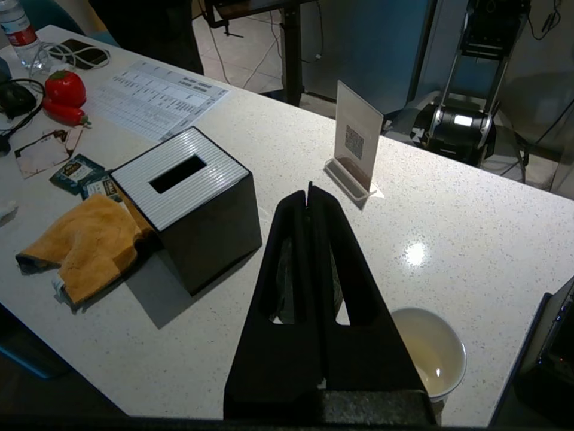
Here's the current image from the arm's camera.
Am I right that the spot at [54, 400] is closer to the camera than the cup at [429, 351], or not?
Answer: No
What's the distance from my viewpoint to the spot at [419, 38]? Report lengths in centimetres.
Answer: 162.8cm
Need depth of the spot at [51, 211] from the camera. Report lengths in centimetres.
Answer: 66.0cm
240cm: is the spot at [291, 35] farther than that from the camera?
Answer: No
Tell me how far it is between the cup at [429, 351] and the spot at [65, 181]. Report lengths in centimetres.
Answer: 66.7cm
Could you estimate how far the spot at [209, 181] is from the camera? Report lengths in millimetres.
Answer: 464mm
